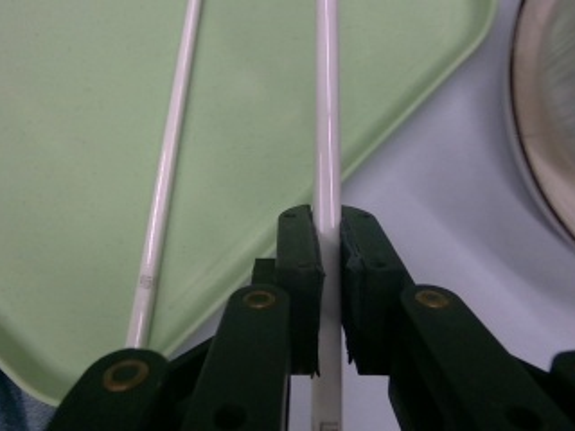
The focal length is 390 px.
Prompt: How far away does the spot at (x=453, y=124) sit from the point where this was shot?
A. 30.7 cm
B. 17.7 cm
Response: B.

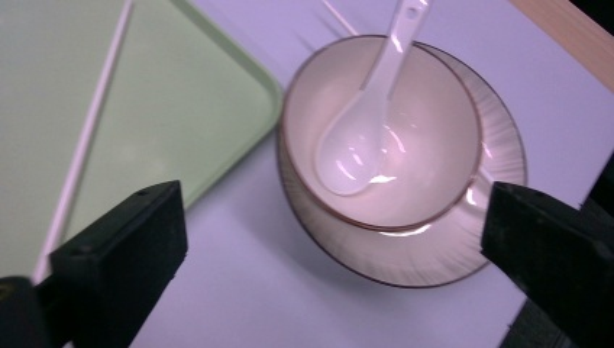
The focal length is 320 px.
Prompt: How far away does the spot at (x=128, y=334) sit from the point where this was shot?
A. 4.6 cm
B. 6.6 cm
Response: B.

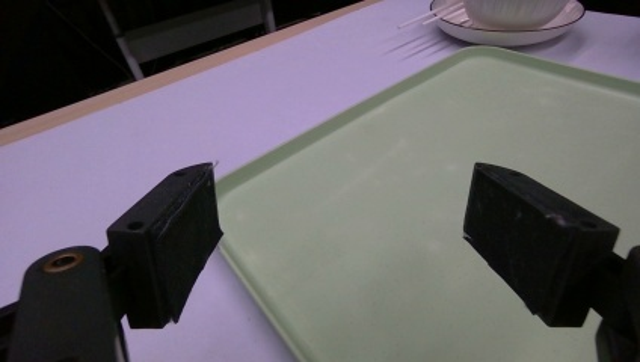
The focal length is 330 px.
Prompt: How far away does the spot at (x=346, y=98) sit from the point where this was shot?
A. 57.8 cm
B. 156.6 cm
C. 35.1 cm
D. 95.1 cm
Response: C.

